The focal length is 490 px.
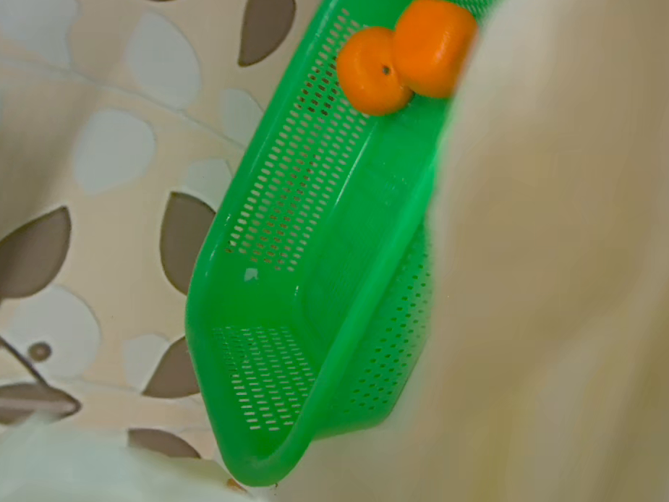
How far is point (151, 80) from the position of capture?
55.1 centimetres

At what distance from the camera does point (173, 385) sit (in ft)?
1.948

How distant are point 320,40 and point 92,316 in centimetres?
33.4

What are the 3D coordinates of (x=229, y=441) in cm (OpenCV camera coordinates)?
(-6.5, 12.0, 36.7)

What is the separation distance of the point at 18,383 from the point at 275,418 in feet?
0.907

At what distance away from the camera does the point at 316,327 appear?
19.05 inches

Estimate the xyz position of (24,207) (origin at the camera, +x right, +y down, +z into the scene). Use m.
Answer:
(-0.264, -0.039, 0.518)

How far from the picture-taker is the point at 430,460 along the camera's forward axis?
8.84 inches

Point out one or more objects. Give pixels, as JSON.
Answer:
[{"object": "blurred yellow strap", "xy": [583, 274]}]

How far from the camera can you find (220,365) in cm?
43.6

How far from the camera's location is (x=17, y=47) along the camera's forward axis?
1.642 ft

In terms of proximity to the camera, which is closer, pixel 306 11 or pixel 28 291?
pixel 28 291

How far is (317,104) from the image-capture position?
474mm

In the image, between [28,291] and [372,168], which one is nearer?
[372,168]

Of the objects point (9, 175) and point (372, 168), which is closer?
point (372, 168)

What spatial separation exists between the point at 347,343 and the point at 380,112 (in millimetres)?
227

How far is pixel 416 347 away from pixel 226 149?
1.143 ft

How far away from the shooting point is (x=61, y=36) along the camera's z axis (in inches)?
20.21
